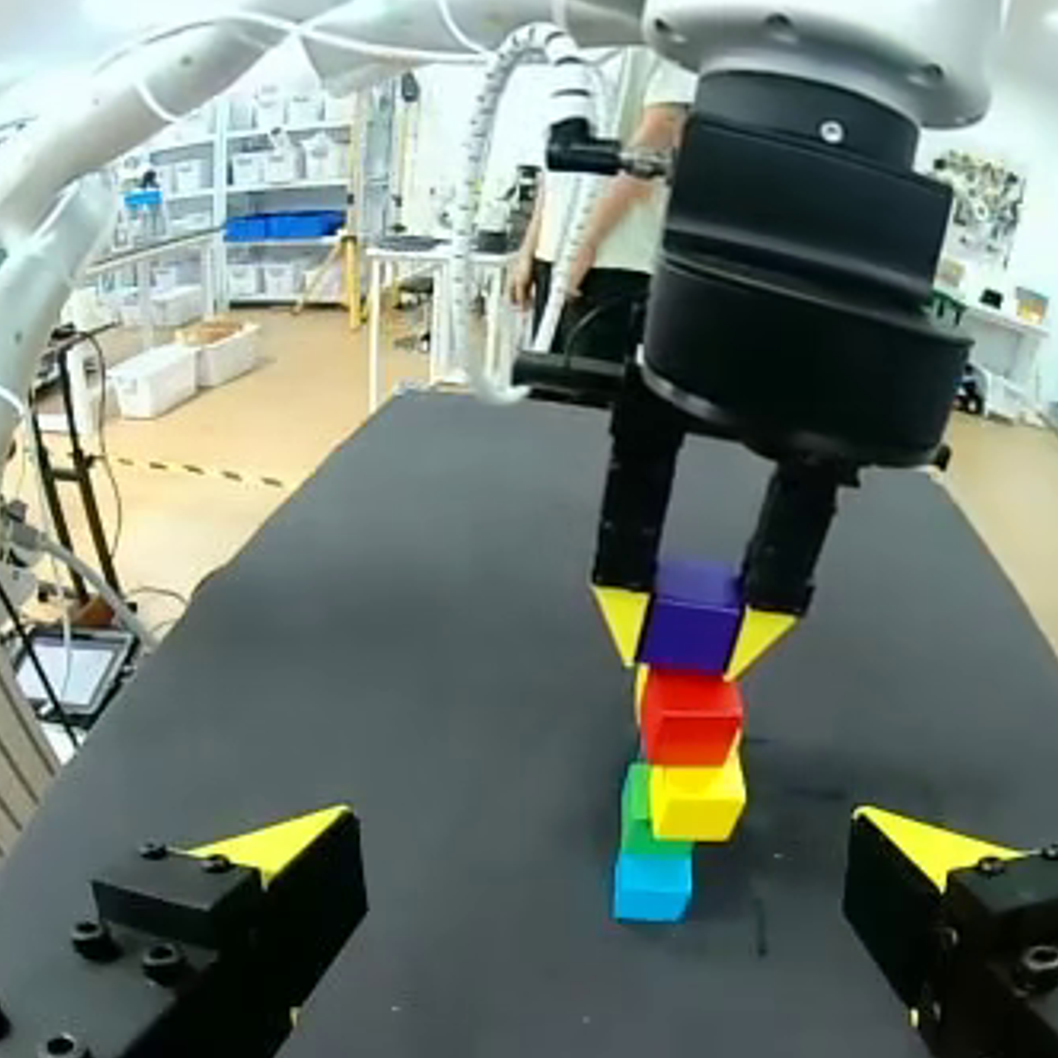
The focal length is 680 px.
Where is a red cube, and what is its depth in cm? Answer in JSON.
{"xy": [689, 715], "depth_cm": 23.3}
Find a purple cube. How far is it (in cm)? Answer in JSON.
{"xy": [696, 603], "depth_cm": 22.8}
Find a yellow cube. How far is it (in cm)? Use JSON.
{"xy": [696, 804], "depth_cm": 24.0}
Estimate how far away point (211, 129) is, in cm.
297.4
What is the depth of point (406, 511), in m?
0.539
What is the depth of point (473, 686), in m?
0.388
